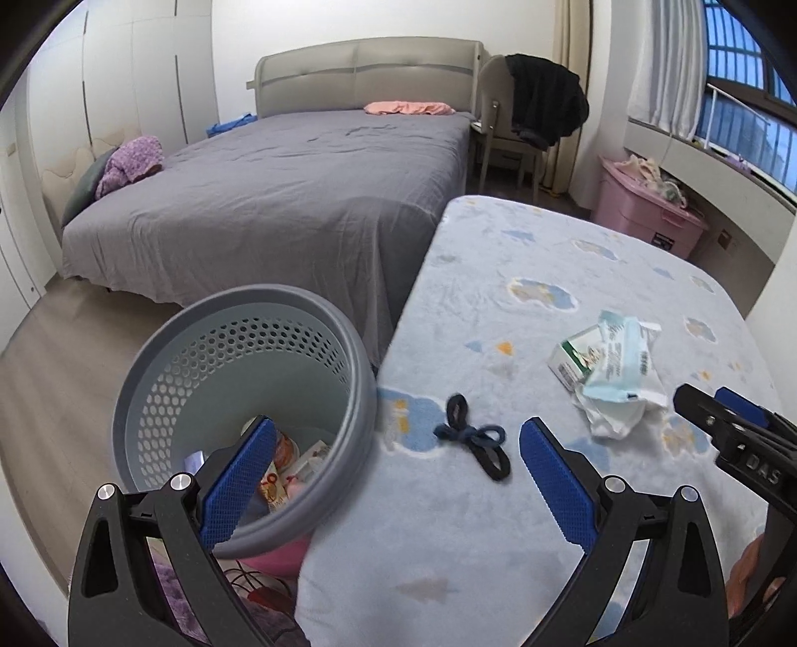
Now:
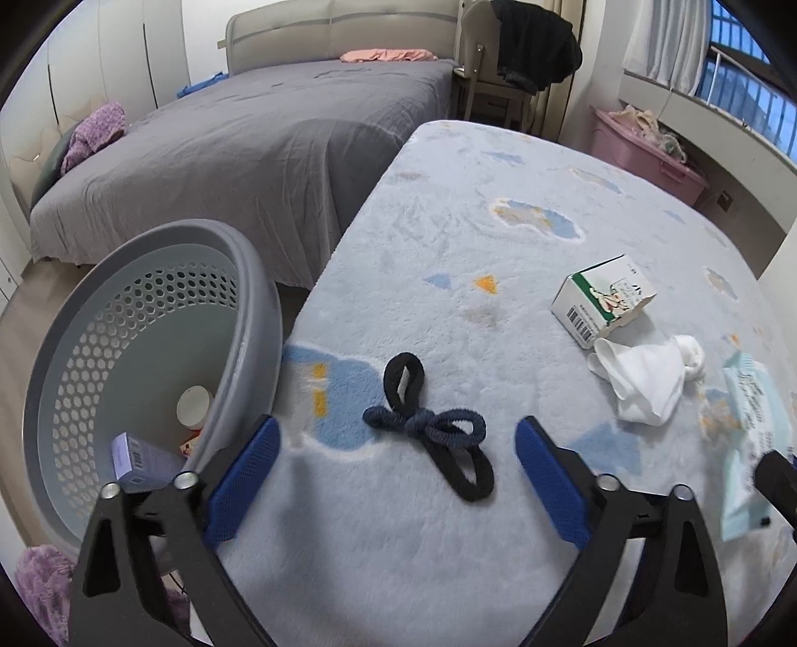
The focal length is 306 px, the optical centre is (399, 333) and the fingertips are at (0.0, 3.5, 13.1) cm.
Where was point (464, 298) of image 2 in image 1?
[491, 358]
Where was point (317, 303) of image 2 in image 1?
[394, 360]
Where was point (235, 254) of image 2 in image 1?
[336, 323]
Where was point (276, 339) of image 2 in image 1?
[372, 384]
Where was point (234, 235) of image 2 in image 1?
[327, 304]
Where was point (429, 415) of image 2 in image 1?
[472, 429]
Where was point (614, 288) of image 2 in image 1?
[591, 348]
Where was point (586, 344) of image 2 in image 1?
[570, 387]
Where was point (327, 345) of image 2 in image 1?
[404, 388]
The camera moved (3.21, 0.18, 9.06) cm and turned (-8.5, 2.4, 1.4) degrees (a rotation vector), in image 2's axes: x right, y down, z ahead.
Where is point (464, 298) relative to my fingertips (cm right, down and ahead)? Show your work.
Match in image 1: (491, 358)
Lens distortion: too large to triangulate
Depth ≈ 17.7 cm
Right of the camera = (x - centre x) * depth / focal length = (464 - 399) * 17.7 / 306 = 3.8 cm
Down from the camera = (y - centre y) * depth / focal length = (298 - 333) * 17.7 / 306 = -2.0 cm
Offset = (right, down, depth) - fingertips = (3.8, -2.0, 17.7) - (0.0, 3.5, 13.1) = (3.8, -5.5, 4.6) cm
Between the fingers? no
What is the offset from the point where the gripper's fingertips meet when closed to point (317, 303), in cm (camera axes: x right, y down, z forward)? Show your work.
Match in image 1: (394, 360)
Lens distortion: small
Without the rotation = (394, 360) rotated by (8.5, -2.4, -1.4) degrees = (381, 315)
Parallax in x = 381 - 317 = 64 px
Pixels from centre = 381 - 399 = -18 px
Depth = (focal length * move right - pixels from centre * move ahead) / parallax = (306 * 3.21 - (-18) * 9.06) / 64 = (982.26 - (-163.08)) / 64 = 1145.34 / 64 = 17.9 cm
Right of the camera = (x - centre x) * depth / focal length = (317 - 399) * 17.9 / 306 = -4.8 cm
Down from the camera = (y - centre y) * depth / focal length = (303 - 333) * 17.9 / 306 = -1.8 cm
Offset = (right, down, depth) - fingertips = (-4.8, -1.8, 17.9) - (0.0, 3.5, 13.1) = (-4.8, -5.3, 4.8) cm
Between the fingers? no
